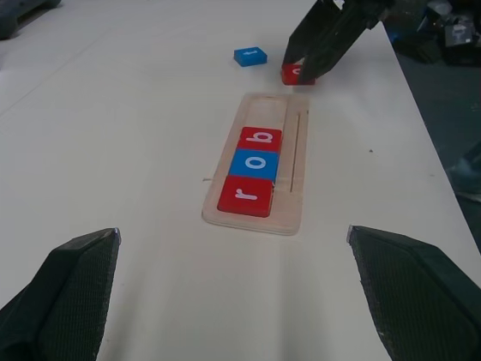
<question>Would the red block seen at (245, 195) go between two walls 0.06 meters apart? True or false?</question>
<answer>True</answer>
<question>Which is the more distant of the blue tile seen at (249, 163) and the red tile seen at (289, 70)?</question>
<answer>The red tile</answer>
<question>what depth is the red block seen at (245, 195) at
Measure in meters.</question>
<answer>0.205 meters</answer>
